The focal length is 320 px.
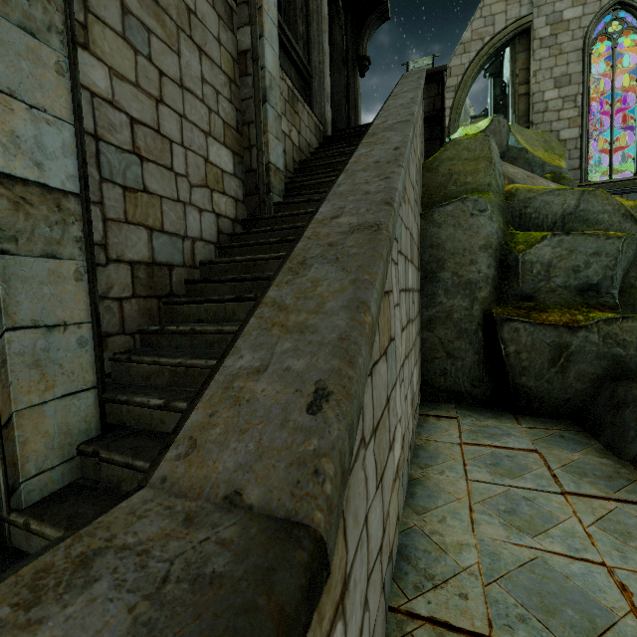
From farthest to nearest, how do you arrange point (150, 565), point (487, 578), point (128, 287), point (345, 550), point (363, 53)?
point (363, 53) → point (128, 287) → point (487, 578) → point (345, 550) → point (150, 565)

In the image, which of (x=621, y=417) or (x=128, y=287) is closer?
(x=128, y=287)

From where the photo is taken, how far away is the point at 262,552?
594 millimetres

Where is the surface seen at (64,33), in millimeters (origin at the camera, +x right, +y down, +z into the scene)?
(-1600, -1794, 2004)

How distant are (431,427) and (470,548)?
2.18 metres

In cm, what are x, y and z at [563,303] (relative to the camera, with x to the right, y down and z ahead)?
(386, -24, 502)

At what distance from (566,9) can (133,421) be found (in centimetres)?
2044

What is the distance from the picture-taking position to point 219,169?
164 inches

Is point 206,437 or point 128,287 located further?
point 128,287

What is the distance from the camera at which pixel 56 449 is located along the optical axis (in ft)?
6.37

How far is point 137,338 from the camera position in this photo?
3.01 m

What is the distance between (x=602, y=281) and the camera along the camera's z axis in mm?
4922

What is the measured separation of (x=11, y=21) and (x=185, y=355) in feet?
7.20

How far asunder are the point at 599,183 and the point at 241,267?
51.5ft

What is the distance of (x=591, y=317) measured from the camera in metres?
4.47

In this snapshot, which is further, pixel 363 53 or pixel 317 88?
pixel 363 53

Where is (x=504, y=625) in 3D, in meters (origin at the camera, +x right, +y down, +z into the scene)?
(1.04, 1.72, 1.79)

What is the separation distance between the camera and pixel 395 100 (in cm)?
477

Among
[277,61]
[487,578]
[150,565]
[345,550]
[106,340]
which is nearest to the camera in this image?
[150,565]

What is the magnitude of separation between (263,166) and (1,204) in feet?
11.5

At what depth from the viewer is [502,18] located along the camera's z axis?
13.6m

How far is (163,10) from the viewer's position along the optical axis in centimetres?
332

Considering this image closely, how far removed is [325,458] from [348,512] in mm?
494
